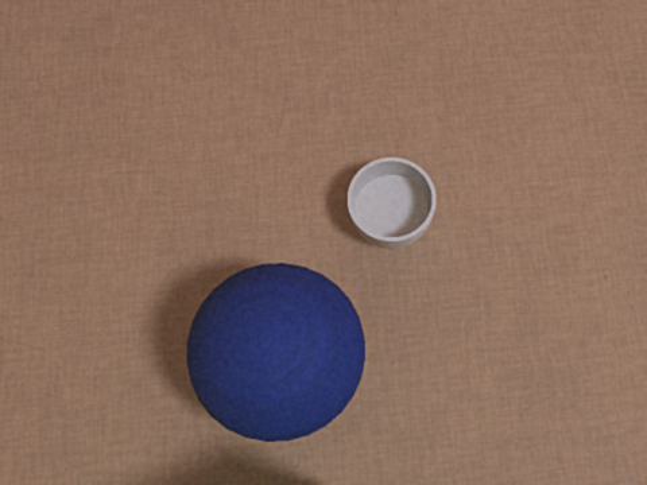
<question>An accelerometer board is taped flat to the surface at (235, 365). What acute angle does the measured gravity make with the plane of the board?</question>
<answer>67°.</answer>
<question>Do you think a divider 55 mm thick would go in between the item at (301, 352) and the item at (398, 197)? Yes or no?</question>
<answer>No.</answer>
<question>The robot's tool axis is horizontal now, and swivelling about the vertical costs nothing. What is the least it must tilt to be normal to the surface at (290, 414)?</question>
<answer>39°.</answer>
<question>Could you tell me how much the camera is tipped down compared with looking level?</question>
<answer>73°.</answer>
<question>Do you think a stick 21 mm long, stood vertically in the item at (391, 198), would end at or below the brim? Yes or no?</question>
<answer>No.</answer>
